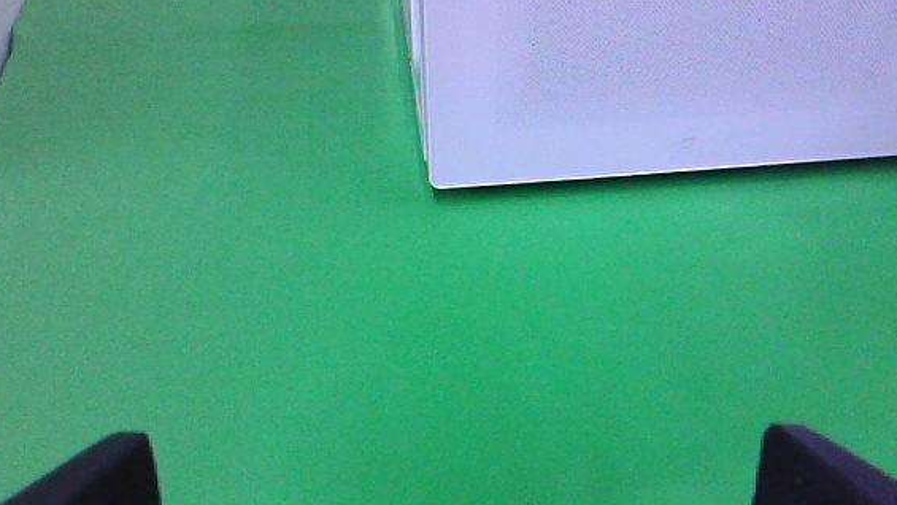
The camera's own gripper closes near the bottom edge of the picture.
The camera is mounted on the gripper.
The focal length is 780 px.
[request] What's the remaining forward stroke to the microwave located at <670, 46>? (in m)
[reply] Something like 0.393 meters.
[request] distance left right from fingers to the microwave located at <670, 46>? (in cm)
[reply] 13.3 centimeters right, roughly.
